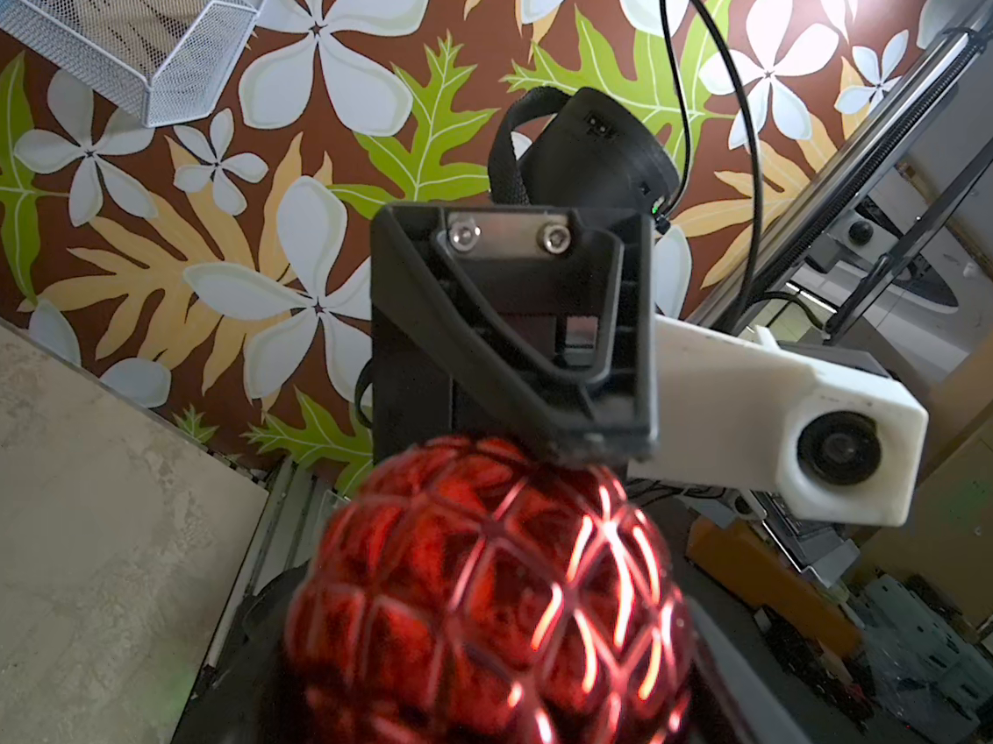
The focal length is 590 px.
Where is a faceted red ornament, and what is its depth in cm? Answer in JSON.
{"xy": [487, 627], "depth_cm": 6.5}
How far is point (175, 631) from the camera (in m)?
0.484
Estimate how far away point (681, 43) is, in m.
0.610
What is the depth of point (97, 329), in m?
0.672
